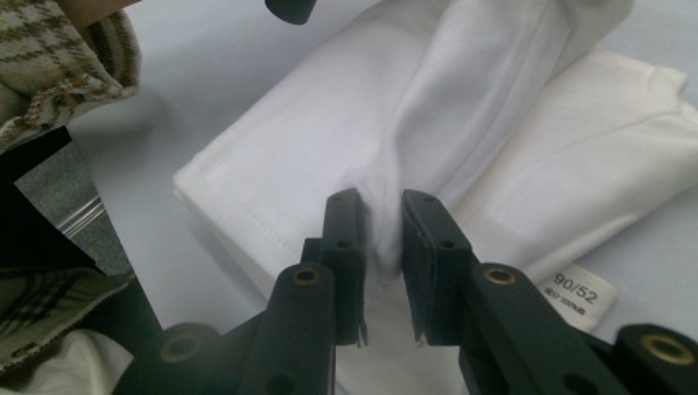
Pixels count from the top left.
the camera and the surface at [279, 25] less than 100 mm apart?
nope
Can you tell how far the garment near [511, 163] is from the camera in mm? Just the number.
127
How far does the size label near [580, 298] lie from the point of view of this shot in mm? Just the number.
119
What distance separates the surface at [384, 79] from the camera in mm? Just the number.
144
